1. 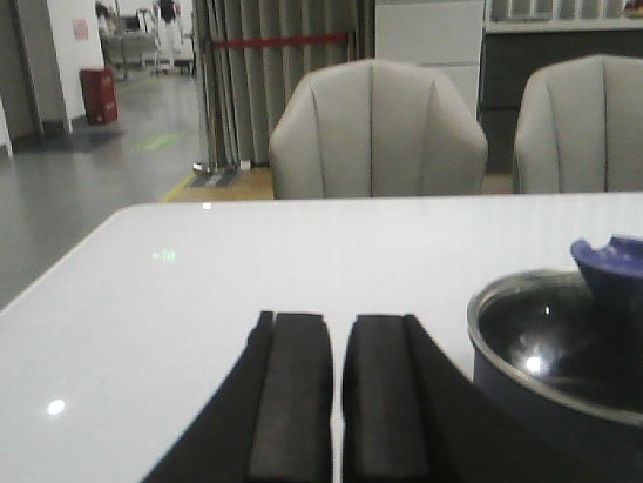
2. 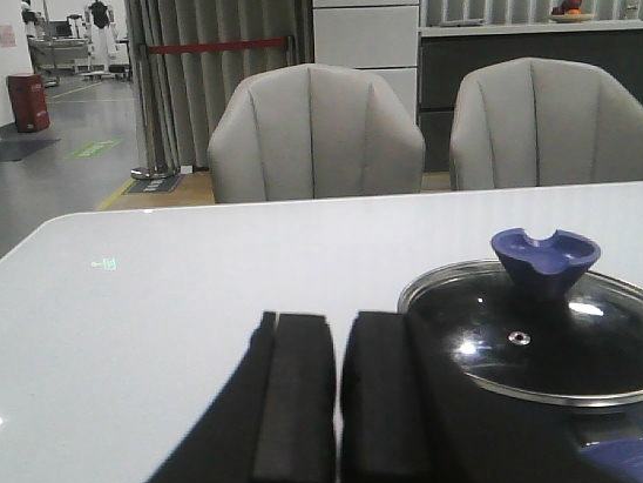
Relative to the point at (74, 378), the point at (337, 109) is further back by 84.4 cm.
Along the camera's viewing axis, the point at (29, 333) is 54.2 cm out.
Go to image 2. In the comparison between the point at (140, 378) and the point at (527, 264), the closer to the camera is the point at (527, 264).
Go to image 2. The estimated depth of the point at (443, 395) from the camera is 8.8 cm.
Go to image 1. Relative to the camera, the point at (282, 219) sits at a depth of 81.1 cm.
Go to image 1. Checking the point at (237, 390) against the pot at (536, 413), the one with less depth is the point at (237, 390).
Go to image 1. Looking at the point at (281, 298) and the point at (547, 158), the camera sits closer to the point at (281, 298).
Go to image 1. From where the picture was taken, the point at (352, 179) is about 132.7 cm away.
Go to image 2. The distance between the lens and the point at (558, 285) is 32.3 cm.
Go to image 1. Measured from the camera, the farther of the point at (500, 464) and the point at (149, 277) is the point at (149, 277).
